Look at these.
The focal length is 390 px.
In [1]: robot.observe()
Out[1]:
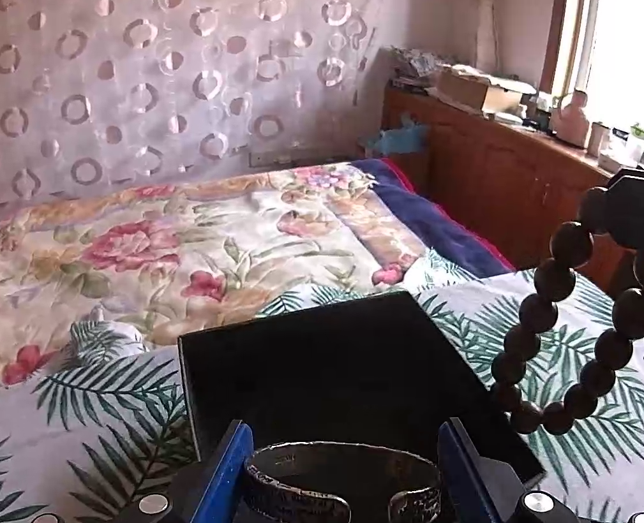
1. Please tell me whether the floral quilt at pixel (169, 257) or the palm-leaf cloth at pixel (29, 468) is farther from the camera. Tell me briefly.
It would be the floral quilt.
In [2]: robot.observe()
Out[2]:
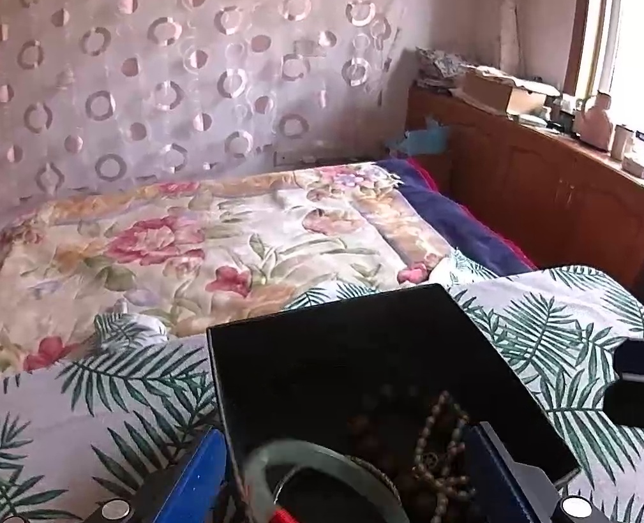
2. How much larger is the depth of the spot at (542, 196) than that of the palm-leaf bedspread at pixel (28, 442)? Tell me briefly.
Around 1.175 m, I think.
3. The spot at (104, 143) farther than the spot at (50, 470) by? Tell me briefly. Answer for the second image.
Roughly 1.470 m farther from the camera.
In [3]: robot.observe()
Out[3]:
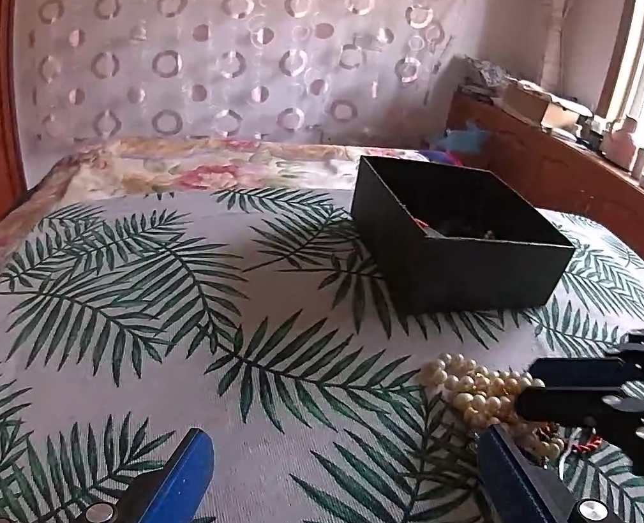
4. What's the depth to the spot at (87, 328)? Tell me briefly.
Around 0.196 m.
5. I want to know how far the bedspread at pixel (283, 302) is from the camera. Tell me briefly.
Around 0.235 m.
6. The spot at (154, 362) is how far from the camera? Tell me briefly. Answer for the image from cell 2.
Looks like 0.232 m.
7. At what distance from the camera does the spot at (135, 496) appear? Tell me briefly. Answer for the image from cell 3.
Roughly 0.071 m from the viewpoint.
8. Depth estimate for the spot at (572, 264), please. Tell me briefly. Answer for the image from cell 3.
Close to 0.340 m.
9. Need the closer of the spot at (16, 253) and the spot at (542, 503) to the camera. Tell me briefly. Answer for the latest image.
The spot at (542, 503) is closer to the camera.
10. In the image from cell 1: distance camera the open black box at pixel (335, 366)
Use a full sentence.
The open black box at pixel (335, 366) sits about 0.207 m away.
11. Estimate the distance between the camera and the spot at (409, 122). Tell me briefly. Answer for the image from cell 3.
2.147 m from the camera.
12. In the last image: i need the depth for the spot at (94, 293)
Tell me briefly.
I'd estimate 0.222 m.
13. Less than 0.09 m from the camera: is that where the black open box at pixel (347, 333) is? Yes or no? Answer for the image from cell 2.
No.
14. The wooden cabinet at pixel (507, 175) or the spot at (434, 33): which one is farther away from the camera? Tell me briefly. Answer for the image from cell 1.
Looks like the spot at (434, 33).
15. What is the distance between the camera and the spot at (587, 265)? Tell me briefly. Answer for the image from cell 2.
That's 1.183 m.
